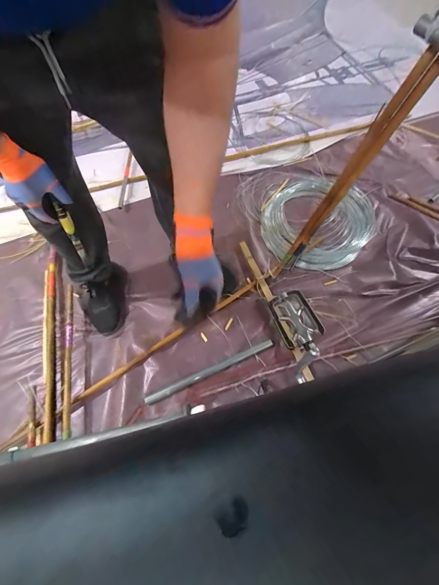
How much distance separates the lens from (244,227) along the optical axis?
1185 millimetres

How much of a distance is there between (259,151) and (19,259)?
3.989 feet

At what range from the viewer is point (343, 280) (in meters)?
1.053

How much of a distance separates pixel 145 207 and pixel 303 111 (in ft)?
3.351

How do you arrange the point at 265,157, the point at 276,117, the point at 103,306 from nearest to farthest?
the point at 103,306
the point at 265,157
the point at 276,117

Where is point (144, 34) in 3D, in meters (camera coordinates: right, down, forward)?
(-0.116, -0.401, 0.427)

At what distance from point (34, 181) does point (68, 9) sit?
0.262 meters

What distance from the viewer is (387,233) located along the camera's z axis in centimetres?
116.7

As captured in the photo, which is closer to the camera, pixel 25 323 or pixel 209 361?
pixel 209 361

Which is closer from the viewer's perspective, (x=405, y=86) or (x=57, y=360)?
(x=405, y=86)

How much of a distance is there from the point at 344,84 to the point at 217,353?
6.243ft

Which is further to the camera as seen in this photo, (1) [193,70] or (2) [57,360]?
(2) [57,360]

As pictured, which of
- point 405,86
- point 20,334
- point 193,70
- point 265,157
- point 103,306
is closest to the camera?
point 193,70

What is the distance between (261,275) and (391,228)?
0.632m

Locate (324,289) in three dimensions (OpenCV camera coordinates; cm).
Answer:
(40.2, -1.1, 105.4)

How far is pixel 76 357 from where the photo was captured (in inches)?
36.69

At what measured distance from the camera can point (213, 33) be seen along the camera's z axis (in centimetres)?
32.9

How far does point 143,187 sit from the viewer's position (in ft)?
4.551

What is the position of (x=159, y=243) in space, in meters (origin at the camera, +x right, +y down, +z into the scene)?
(-0.332, -0.274, 1.526)

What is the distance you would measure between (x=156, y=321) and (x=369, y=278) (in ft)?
2.663

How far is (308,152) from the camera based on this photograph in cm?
141.9

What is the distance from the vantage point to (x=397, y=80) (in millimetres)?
1578

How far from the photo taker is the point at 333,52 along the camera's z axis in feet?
6.158
